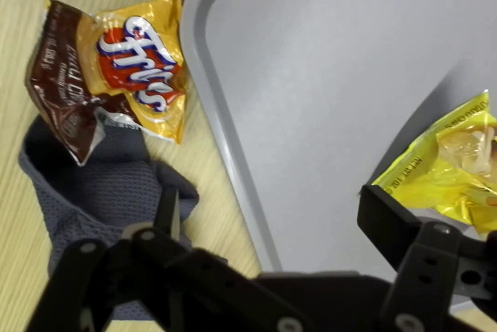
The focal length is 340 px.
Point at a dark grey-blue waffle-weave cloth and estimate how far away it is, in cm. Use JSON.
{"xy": [97, 197], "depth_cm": 28.0}
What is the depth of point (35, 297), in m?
0.365
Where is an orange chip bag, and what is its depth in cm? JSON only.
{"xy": [107, 75], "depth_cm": 25.6}
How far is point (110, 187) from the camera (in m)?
0.284
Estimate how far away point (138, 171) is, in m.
0.290
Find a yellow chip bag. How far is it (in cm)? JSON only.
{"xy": [441, 176], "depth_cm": 29.1}
